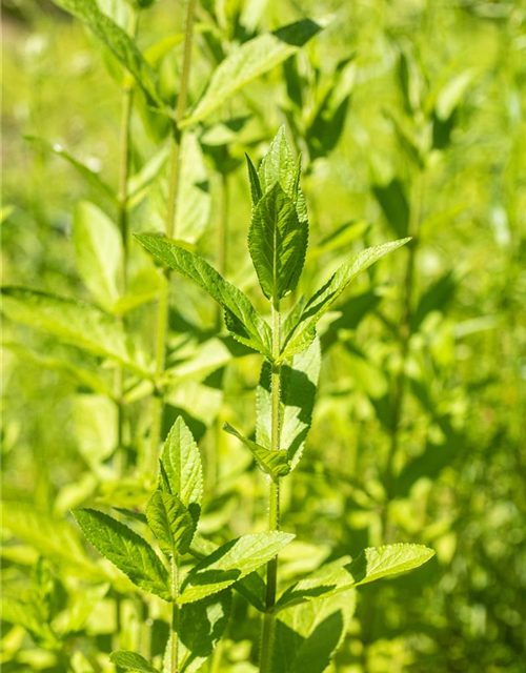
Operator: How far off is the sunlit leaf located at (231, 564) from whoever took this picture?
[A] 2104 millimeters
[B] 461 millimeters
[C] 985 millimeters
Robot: B
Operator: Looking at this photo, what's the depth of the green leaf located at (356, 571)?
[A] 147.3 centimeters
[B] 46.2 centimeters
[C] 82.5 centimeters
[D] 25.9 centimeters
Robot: B
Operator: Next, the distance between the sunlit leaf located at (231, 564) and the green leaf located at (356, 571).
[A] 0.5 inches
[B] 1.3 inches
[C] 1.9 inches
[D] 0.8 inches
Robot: C
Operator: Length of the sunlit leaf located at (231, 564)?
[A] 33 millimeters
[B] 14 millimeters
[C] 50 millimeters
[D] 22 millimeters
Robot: C
